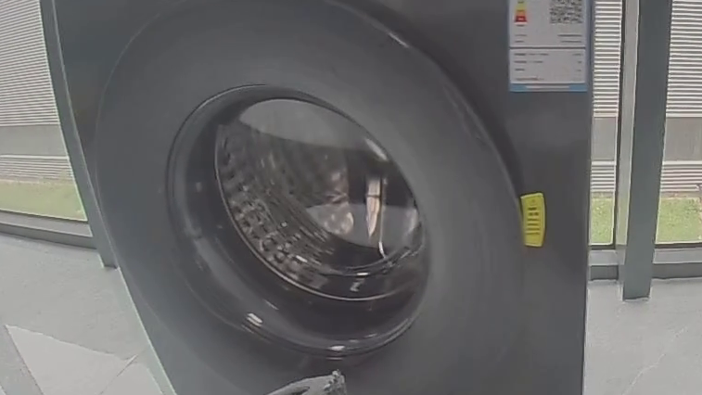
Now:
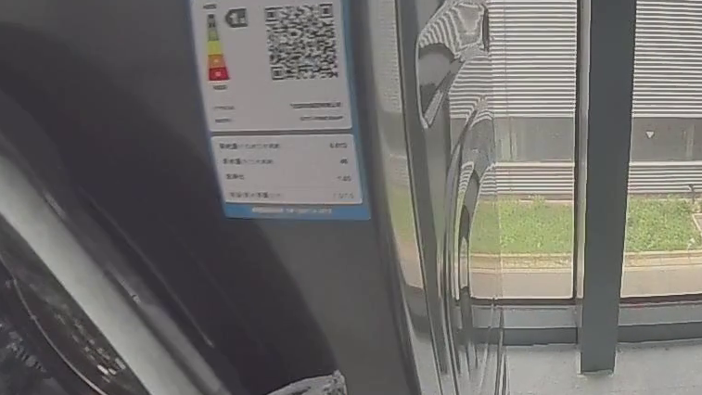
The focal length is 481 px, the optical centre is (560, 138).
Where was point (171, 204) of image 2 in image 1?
[473, 86]
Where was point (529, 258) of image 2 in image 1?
hidden
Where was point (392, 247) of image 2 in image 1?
[593, 106]
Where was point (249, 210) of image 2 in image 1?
[524, 86]
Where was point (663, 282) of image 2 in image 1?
[687, 230]
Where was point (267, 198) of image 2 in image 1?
[535, 80]
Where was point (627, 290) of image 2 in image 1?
[660, 239]
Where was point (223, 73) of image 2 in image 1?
[523, 18]
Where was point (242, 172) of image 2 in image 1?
[524, 66]
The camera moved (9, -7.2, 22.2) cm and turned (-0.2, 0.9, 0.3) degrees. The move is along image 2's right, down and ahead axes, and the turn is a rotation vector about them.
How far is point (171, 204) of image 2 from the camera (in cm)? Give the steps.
Match in image 1: (473, 86)
Lens distortion: too large to triangulate
Depth ≈ 17.3 cm
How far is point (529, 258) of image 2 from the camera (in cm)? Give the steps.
Match in image 1: hidden, so can't triangulate
Depth ≈ 92.8 cm
